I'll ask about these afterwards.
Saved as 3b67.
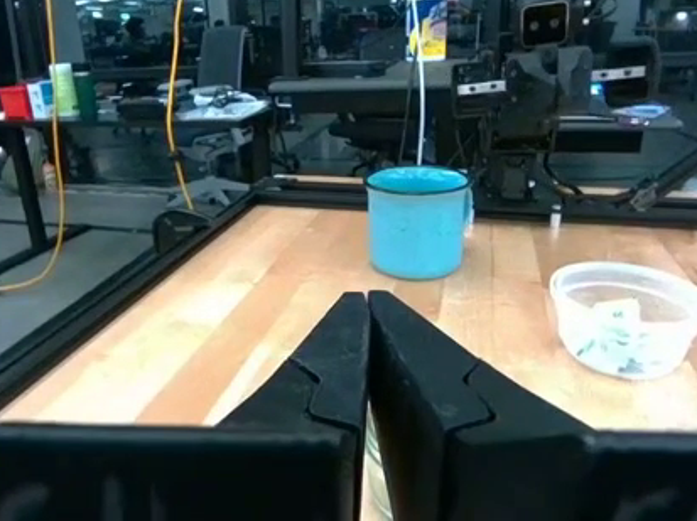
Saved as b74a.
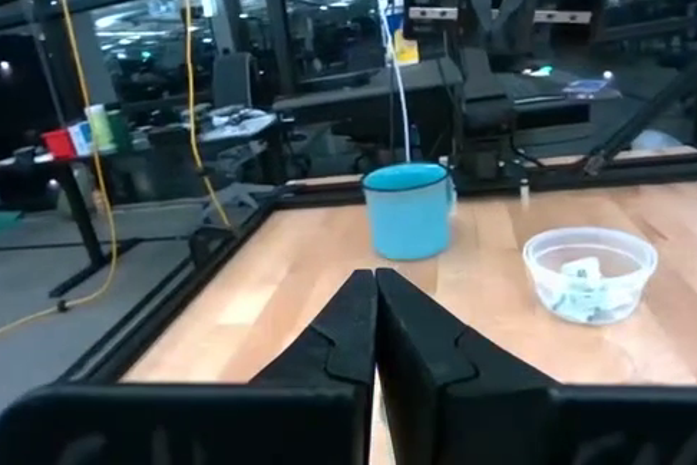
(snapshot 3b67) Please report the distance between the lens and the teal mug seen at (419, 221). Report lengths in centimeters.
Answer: about 53.5 cm
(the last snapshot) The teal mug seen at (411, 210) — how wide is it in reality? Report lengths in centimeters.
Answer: about 10.3 cm
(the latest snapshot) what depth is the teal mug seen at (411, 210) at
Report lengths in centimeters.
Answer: about 53.7 cm
